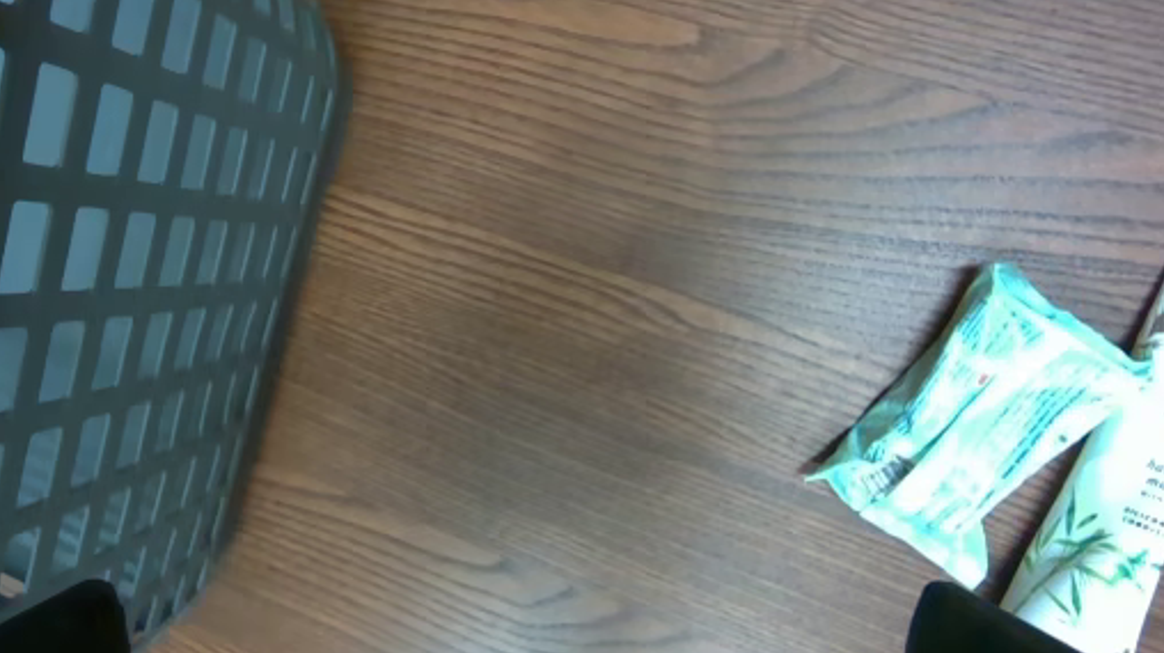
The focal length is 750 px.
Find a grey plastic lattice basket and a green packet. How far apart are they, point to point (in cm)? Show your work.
Grey plastic lattice basket: pixel (69, 129), depth: about 20.0 cm
Green packet: pixel (1020, 379), depth: about 31.0 cm
Difference in the image plane: about 34.2 cm
Depth difference = 31.0 - 20.0 = 11.0 cm
Distance = sqrt(difference in the image plane^2 + depth difference^2) = sqrt(34.2^2 + 11.0^2) = 35.9 cm
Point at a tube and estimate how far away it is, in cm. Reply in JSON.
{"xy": [1149, 486], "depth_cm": 31.2}
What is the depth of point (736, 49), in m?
0.349
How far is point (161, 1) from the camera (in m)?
0.220
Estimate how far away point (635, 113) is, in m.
0.363
